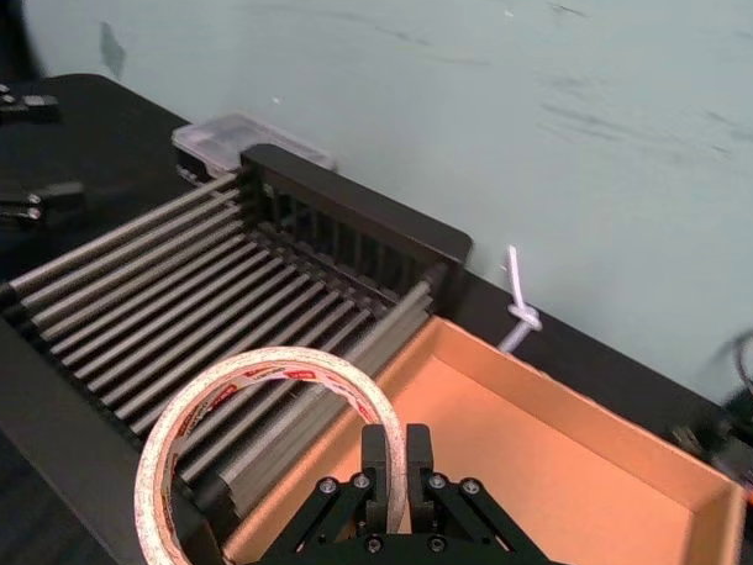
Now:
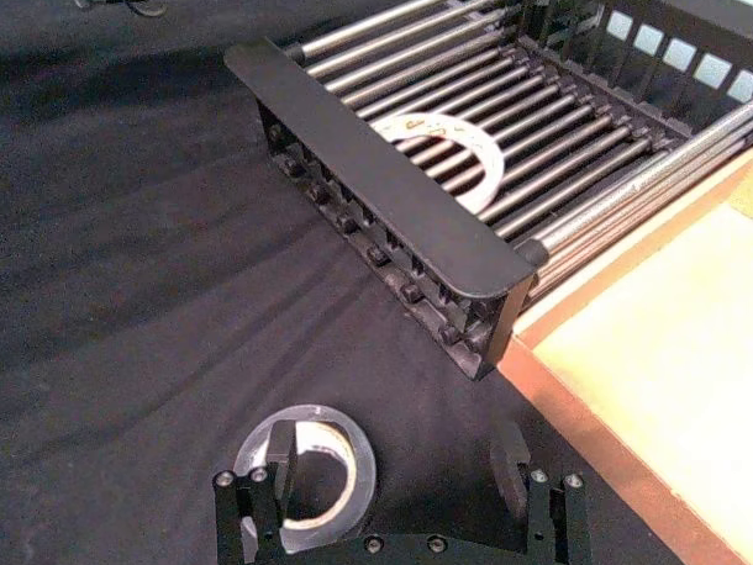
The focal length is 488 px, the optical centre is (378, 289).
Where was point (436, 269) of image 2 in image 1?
[108, 548]
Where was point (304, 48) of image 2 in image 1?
[13, 284]
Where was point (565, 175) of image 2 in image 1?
hidden
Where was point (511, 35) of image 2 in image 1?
[252, 222]
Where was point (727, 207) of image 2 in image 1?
[435, 359]
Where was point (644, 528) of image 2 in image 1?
out of view
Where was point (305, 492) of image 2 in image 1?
out of view
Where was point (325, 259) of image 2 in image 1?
[56, 496]
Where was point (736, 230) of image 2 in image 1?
[444, 381]
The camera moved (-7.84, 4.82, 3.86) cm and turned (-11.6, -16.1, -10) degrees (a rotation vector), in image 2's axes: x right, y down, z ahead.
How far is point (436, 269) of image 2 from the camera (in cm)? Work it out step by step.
In image 1: (108, 548)
Lens distortion: small
Corrected for the turn = (108, 548) rotated by (11.6, 16.1, 10) degrees = (253, 382)
Disparity in x = 253 − 436 = -183 px
Pixels from centre = 253 − 378 = -125 px
Depth = (focal length × move right − pixels from centre × move ahead) / disparity = (488 × (-7.84) − (-125) × 3.86) / (-183) = (-3825.92 − (-482.5)) / (-183) = -3343.42 / (-183) = 18.3 cm
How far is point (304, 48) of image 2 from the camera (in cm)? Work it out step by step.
In image 1: (13, 284)
Lens distortion: small
Corrected for the turn = (13, 284) rotated by (11.6, 16.1, 10) degrees = (199, 146)
Disparity in x = 199 − 304 = -105 px
Pixels from centre = 199 − 378 = -179 px
Depth = (focal length × move right − pixels from centre × move ahead) / disparity = (488 × (-7.84) − (-179) × 3.86) / (-105) = (-3825.92 − (-690.94)) / (-105) = -3134.98 / (-105) = 29.9 cm
